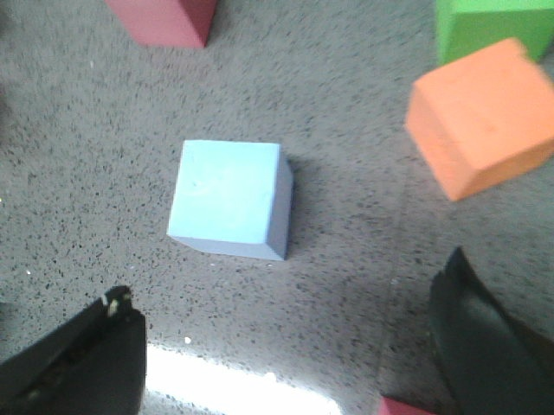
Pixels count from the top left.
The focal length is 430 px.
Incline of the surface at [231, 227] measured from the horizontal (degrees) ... 1
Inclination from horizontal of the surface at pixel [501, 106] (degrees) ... 1
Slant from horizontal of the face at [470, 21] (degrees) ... 89
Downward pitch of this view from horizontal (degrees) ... 71
